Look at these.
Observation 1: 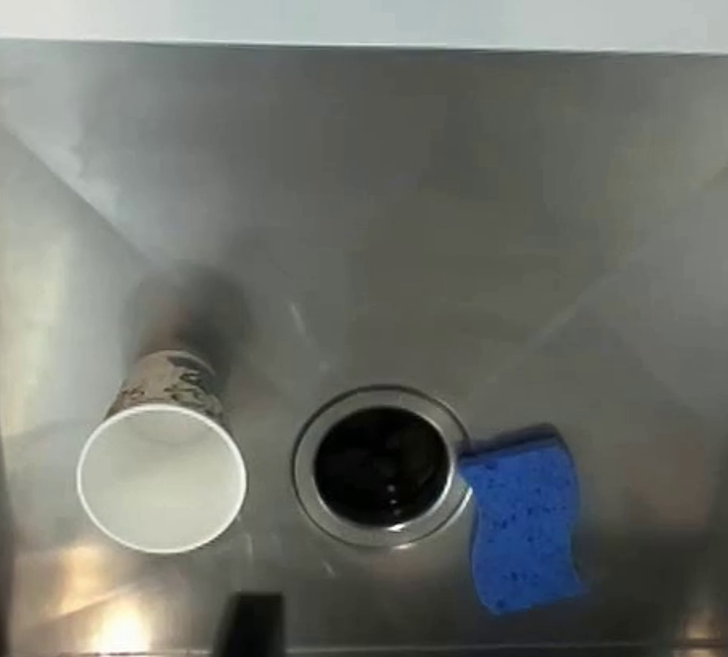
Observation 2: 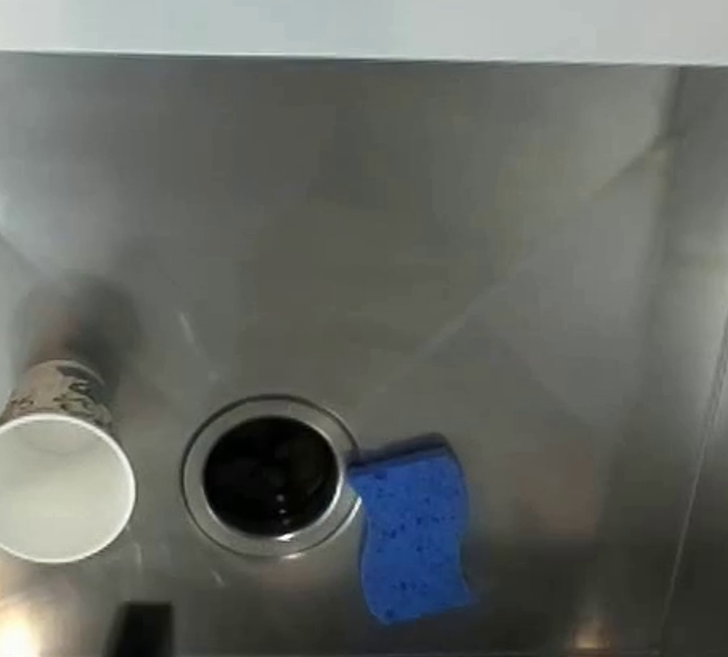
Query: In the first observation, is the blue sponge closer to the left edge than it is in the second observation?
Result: no
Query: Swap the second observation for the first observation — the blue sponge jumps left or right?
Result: right
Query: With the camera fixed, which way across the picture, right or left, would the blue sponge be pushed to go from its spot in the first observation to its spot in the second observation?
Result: left
